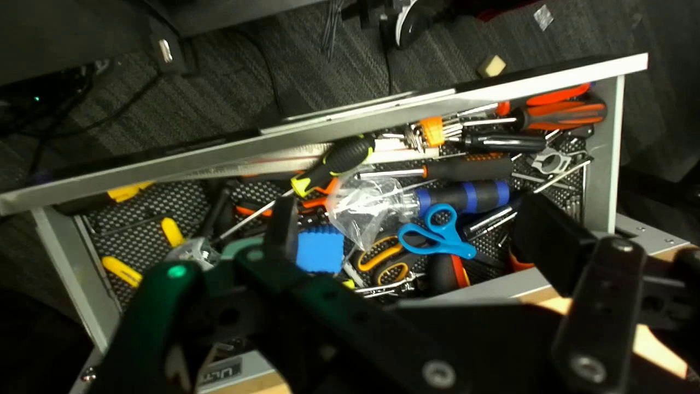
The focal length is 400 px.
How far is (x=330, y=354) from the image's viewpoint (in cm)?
8.1

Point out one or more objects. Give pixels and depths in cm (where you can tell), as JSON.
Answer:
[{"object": "clear plastic bag", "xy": [360, 204]}, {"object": "blue block", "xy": [320, 251], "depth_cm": 45.7}]

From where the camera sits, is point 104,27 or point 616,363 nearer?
point 616,363

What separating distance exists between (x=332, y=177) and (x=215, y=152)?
0.131 m

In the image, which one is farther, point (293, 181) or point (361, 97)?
point (361, 97)

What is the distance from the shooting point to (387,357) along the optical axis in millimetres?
70

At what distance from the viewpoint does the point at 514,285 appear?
20.28 inches

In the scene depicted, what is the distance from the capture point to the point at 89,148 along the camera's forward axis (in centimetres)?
113.5

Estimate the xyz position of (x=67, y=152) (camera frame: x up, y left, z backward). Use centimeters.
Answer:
(12.8, 79.3, -112.6)

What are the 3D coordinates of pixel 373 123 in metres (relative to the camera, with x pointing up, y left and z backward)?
(0.079, -0.024, -0.422)

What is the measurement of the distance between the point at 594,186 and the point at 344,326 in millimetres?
603

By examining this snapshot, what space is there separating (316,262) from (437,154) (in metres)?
0.205

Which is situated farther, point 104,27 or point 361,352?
point 104,27

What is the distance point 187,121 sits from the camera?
117.1 cm

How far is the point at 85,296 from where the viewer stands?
407mm

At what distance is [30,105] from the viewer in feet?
3.472

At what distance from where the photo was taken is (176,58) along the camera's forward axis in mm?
383

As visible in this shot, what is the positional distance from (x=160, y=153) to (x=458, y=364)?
0.380 m
